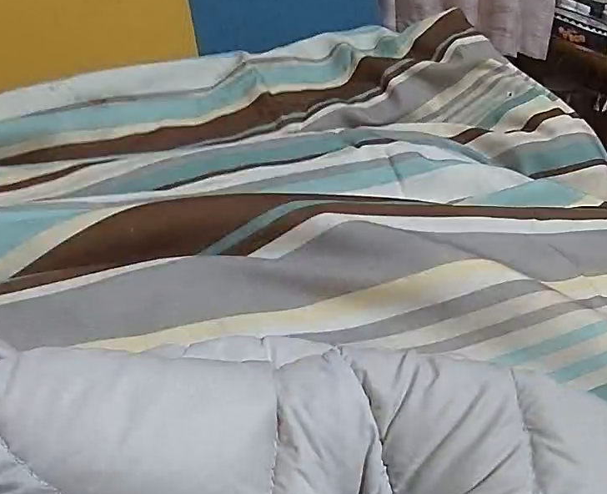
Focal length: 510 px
- Camera distance of the light grey quilted jacket at (168,434)? Use inches. Answer "can't see it" if you can't see it.
- roughly 3.4 inches
- Of the surface at (259,486) and the striped duvet at (251,216), which lies nearer to the camera? Answer "can't see it" if you can't see it.
- the surface at (259,486)
